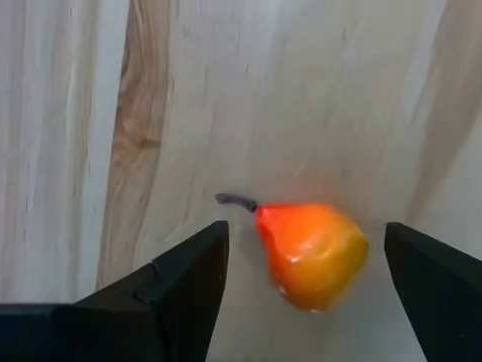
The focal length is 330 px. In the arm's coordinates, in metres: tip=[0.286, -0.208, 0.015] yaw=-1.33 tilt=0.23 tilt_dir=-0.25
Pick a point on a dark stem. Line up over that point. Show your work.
Dark stem: pixel (238, 201)
Spot straight below the gripper: (307, 241)
Gap right in the image ≈ -0.023 m
Gap up in the image ≈ 0.013 m
Image right, in the arm's axes = (cos(yaw), sin(yaw)) = (cos(-1.33), sin(-1.33)) = (0.238, -0.971)
Image up, in the arm's axes = (-sin(yaw), cos(yaw)) = (0.971, 0.238)
Move = gap right × image right + gap up × image up = -0.023 × (0.238, -0.971) + 0.013 × (0.971, 0.238) = (0.007, 0.025) m
Goal = tip + move = (0.286, -0.208) + (0.007, 0.025) = (0.293, -0.183) m
Distance to move = √(0.007² + 0.025²) = 0.026 m
Already lined up (within 0.02 m)? 0.026 ≥ 0.02, so no
